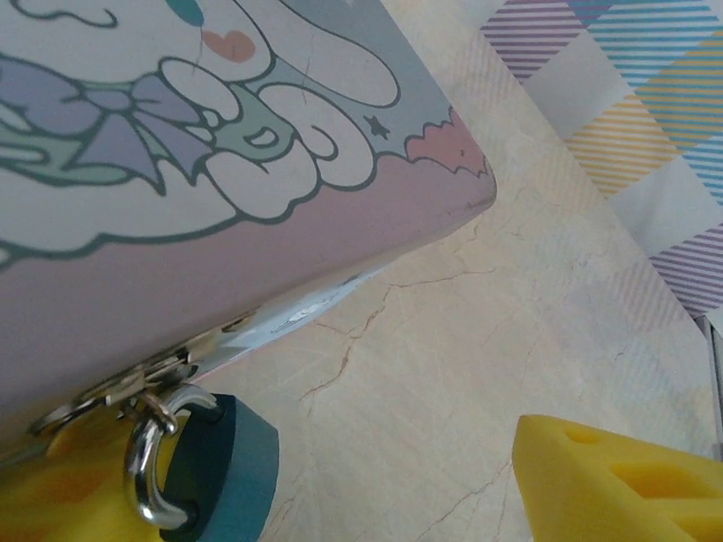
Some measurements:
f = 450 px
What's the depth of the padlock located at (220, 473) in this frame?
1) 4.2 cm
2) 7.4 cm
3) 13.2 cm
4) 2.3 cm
2)
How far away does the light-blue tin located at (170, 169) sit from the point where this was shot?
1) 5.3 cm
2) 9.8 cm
1)
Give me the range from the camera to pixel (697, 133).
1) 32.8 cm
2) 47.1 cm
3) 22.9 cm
2)
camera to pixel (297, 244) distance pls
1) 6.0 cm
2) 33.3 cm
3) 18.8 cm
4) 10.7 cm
1)
